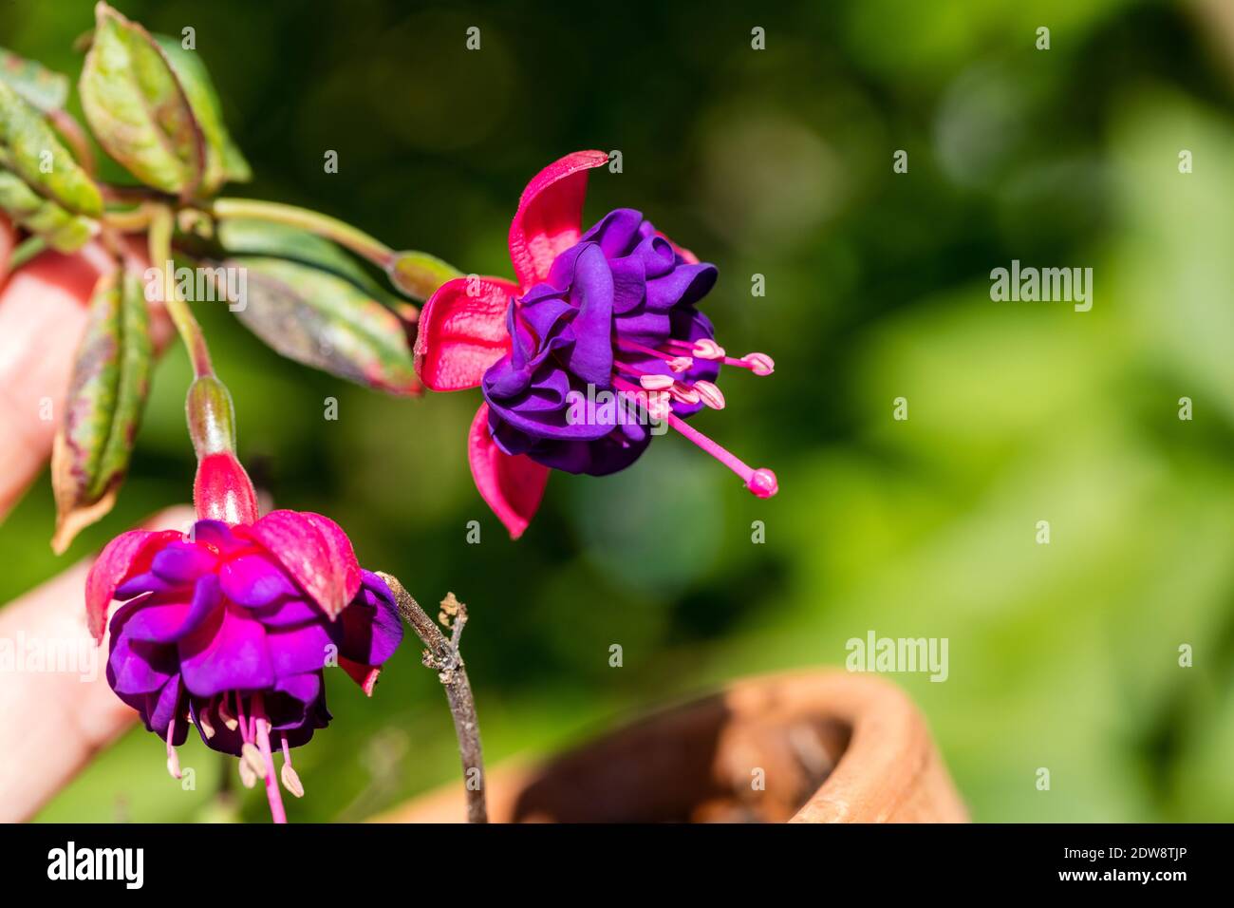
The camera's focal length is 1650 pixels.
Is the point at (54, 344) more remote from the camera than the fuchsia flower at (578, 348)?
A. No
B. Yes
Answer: B.
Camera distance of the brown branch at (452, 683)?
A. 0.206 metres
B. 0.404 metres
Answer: A.
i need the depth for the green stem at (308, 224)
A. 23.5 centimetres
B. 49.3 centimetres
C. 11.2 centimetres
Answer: A.
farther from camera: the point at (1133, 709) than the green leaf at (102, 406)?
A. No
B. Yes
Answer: B.
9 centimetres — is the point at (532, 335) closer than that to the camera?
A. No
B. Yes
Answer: A.
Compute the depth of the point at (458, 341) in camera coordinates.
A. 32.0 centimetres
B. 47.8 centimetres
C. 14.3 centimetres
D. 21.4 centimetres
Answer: D.
